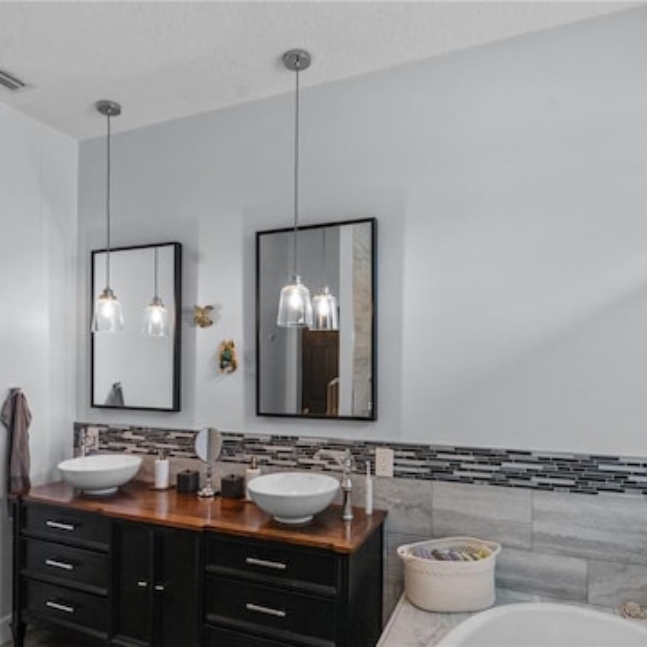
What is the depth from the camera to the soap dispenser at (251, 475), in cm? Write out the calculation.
Opposite edges: (259, 460), (245, 499)
Real span across the line of sight: about 21.1 cm
Span in pixels = sqrt((259 - 245)^2 + (499 - 460)^2) = 41 px
Focal length: about 540 px
Depth = focal length * real span / span in pixels = 540 * 21.1 / 41 = 277.9 cm
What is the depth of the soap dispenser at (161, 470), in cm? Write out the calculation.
Opposite edges: (162, 450), (161, 490)
Real span across the line of sight: about 21.1 cm
Span in pixels = sqrt((162 - 161)^2 + (490 - 450)^2) = 40 px
Depth = focal length * real span / span in pixels = 540 * 21.1 / 40 = 284.9 cm
